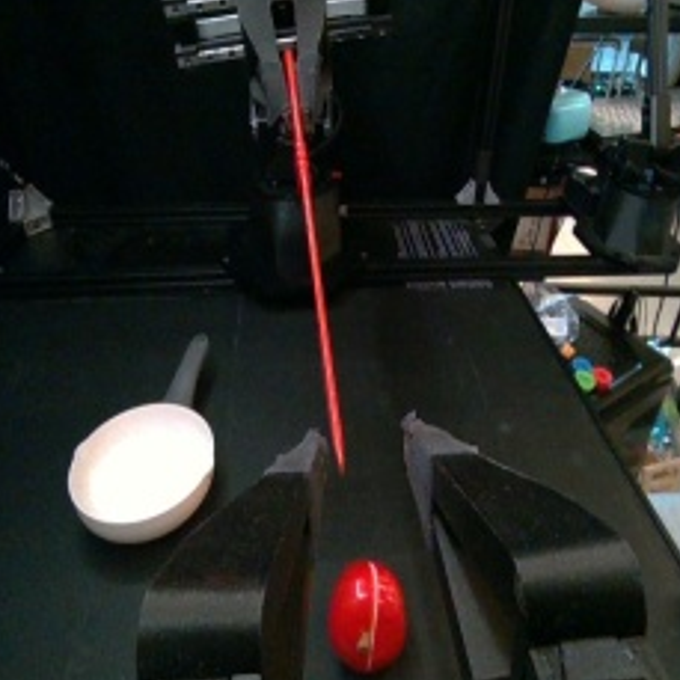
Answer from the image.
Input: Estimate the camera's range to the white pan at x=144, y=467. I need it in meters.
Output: 0.422 meters
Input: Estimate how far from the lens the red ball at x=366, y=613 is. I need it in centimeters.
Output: 29.6 centimeters
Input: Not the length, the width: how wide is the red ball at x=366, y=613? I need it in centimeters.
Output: 5.3 centimeters
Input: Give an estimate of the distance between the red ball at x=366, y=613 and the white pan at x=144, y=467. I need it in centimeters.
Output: 24.2 centimeters
